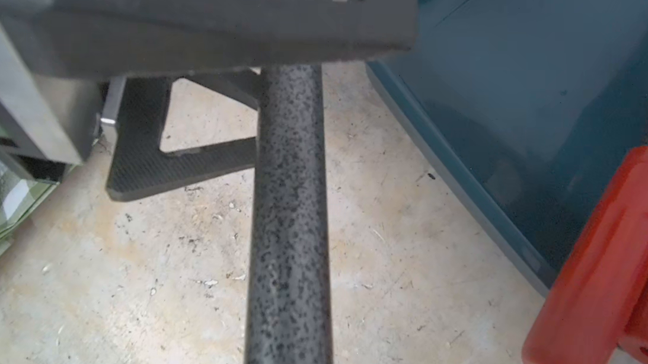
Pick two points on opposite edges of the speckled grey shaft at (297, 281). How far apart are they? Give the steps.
True size ≈ 1.8 cm
Edge pixels: (249, 281), (329, 281)
Size in the image = 329 - 249 = 80 px
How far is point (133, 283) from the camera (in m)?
0.286
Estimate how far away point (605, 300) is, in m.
0.153
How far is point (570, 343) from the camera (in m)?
0.151
